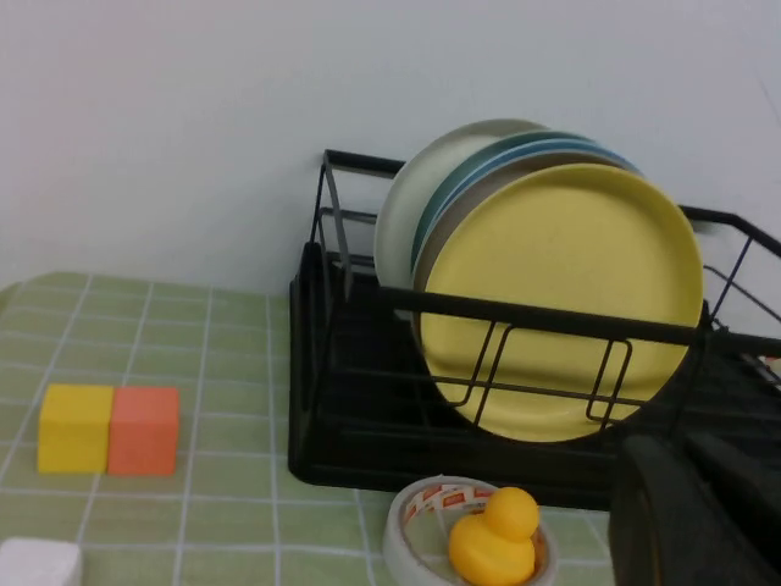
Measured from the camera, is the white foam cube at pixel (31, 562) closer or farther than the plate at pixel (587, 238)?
closer

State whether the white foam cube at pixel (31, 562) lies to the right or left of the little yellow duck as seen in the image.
left

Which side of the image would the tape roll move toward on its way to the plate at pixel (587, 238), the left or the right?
right

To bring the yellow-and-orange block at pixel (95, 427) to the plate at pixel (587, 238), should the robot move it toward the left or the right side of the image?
right

